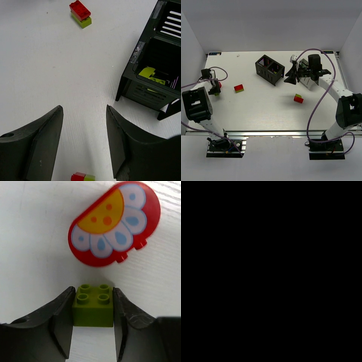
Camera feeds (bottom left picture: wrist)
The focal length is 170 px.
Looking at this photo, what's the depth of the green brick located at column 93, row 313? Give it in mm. approx. 124 millimetres
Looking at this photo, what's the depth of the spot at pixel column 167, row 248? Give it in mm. approx. 135 millimetres
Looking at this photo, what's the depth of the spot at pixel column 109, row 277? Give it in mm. approx. 151 millimetres
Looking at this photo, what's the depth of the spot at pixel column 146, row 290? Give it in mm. approx. 152 millimetres
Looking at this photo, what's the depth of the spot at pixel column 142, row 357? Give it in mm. approx. 53 millimetres
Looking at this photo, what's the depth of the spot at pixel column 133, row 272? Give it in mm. approx. 147 millimetres
